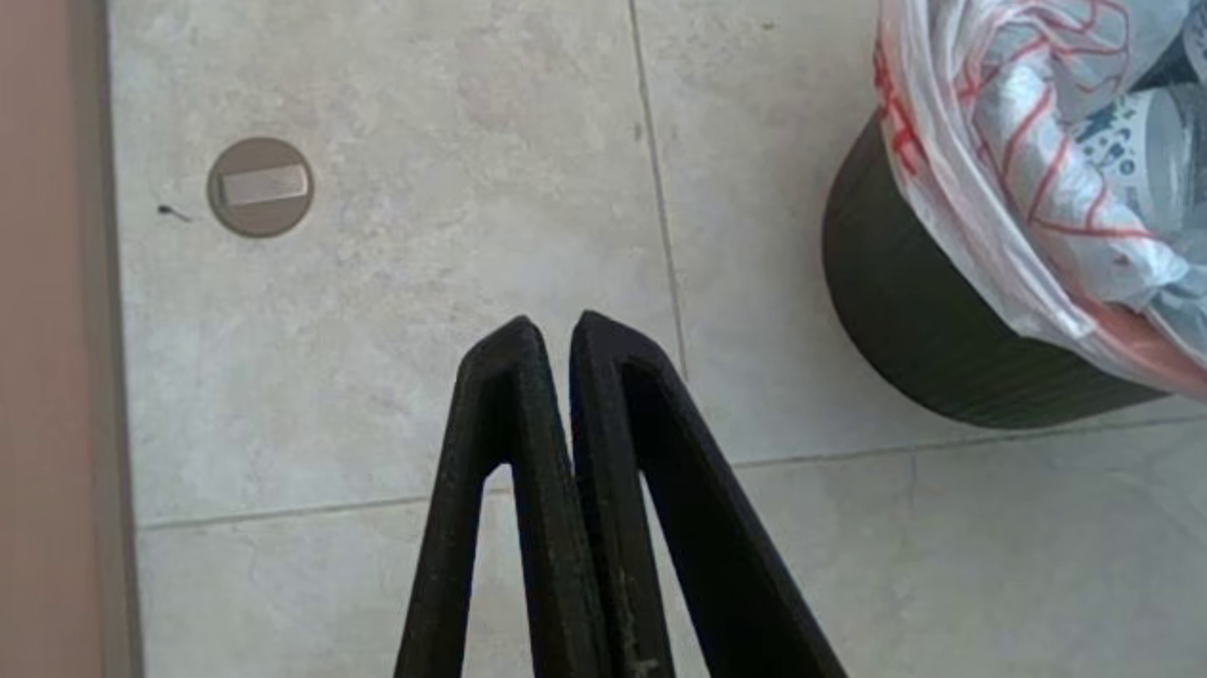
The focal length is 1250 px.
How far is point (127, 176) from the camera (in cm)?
69.9
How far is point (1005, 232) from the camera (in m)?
0.405
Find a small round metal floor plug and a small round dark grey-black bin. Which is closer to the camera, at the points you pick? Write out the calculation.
Small round metal floor plug: pixel (256, 174), depth: about 70.4 cm
Small round dark grey-black bin: pixel (986, 375), depth: about 57.8 cm
Comparison: 57.8 < 70.4
Closer to the camera: small round dark grey-black bin
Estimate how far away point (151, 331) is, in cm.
67.9
